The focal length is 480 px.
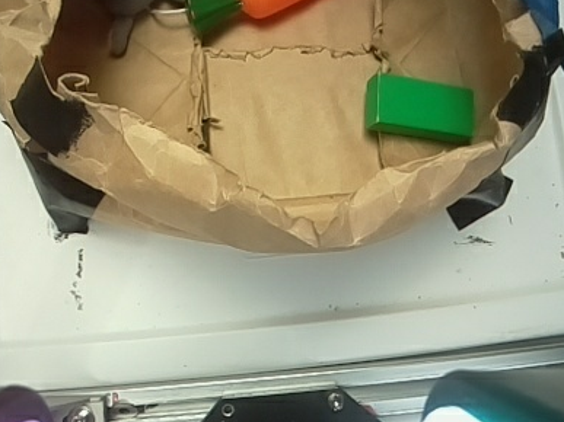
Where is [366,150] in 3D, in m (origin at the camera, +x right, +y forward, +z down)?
(0.049, 0.290, -0.035)

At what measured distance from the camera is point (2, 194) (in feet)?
0.90

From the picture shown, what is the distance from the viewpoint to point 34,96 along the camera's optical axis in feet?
0.53

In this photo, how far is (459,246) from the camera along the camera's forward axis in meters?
0.29

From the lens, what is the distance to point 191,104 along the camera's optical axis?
28.3cm

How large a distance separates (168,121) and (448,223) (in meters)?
0.17

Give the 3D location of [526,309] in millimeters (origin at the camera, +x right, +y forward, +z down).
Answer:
(143, 287, 57)

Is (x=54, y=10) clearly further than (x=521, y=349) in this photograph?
No

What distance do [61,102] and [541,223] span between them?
0.27m

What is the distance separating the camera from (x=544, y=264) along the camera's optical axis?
29.3cm

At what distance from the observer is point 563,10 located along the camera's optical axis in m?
0.32

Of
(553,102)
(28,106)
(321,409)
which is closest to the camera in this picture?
(28,106)

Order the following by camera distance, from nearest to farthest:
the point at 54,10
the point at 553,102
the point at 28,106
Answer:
the point at 28,106, the point at 54,10, the point at 553,102

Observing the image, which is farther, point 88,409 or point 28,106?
point 88,409

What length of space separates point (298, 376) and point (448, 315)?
0.09m

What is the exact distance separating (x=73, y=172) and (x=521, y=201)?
0.25 metres

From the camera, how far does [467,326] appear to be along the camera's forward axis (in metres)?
0.28

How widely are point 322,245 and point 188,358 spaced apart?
14.7 cm

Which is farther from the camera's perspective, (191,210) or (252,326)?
(252,326)

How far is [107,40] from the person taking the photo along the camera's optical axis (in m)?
0.29

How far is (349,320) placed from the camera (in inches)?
10.95

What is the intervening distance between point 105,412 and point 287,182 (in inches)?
6.69

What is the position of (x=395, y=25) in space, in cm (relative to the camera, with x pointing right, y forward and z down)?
(6.9, 30.2, -11.2)
